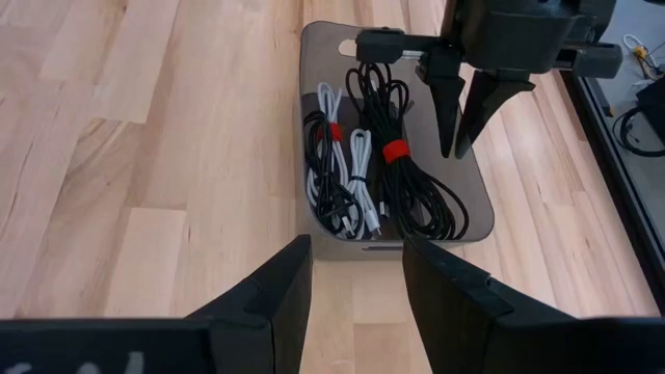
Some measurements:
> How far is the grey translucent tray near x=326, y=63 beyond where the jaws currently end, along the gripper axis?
23.7 cm in the pointing direction.
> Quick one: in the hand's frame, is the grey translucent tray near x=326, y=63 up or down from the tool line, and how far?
It's 5.6 cm up.
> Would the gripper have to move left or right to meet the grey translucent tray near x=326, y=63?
The grey translucent tray near x=326, y=63? left.
